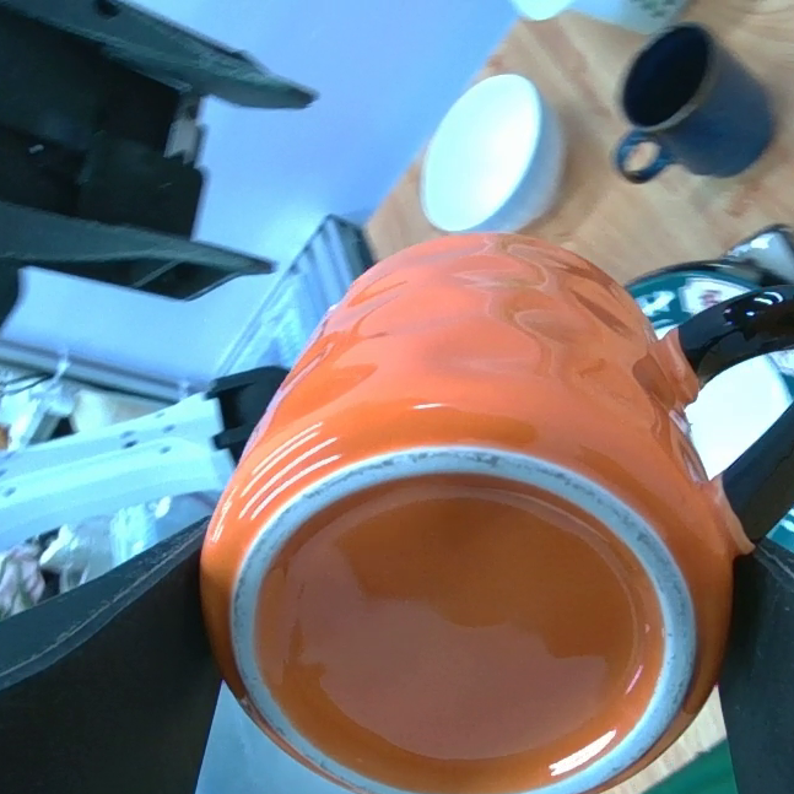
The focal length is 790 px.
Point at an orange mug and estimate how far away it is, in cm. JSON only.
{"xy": [466, 535], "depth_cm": 11.0}
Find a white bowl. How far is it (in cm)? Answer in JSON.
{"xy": [489, 157], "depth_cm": 62.5}
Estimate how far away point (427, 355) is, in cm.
11.4
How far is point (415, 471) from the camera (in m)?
0.105
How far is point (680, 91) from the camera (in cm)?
48.0
